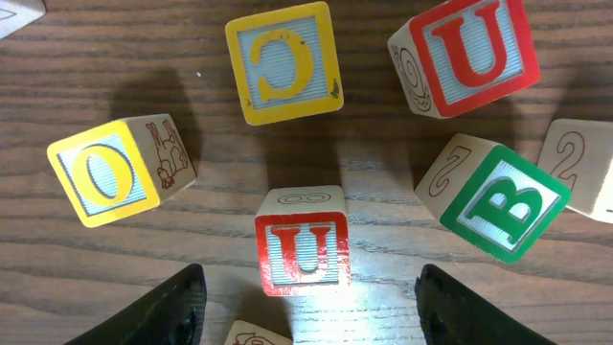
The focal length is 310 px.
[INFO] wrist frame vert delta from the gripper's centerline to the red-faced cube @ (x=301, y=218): Up: 15 millimeters.
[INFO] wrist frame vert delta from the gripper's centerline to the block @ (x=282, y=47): Up: 65 millimeters.
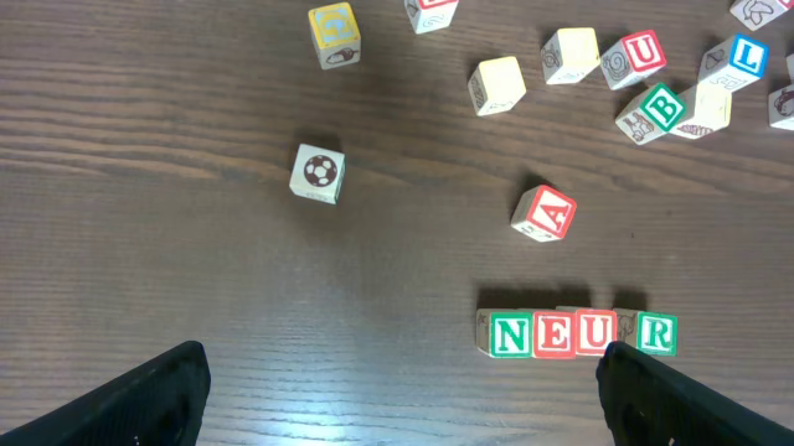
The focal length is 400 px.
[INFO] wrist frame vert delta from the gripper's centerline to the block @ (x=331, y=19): Up: 77 millimeters.
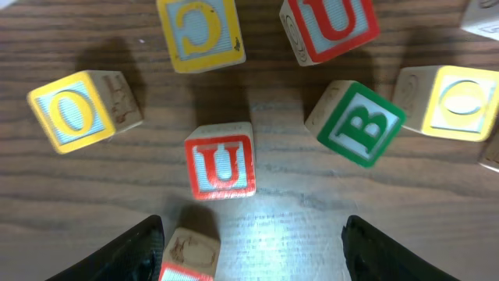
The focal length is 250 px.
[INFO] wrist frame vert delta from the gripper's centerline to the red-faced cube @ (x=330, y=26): Up: 69 millimeters.
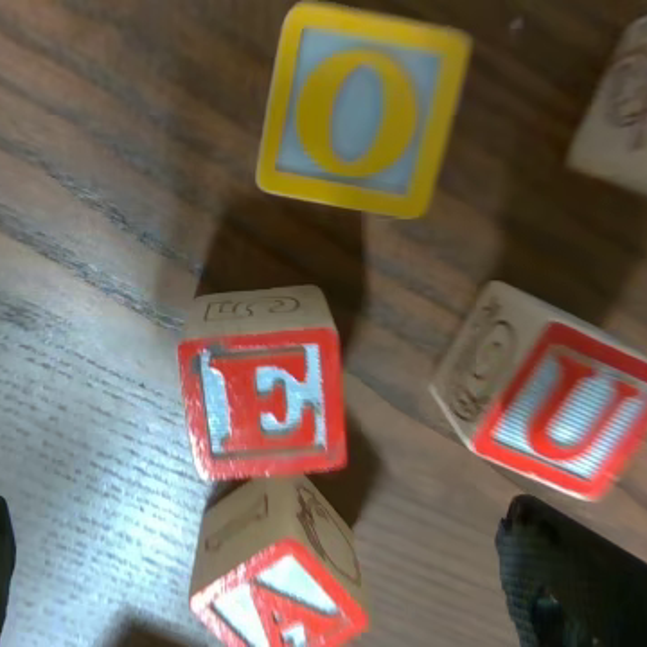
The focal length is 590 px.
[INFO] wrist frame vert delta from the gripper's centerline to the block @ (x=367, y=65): Up: 68 millimeters.
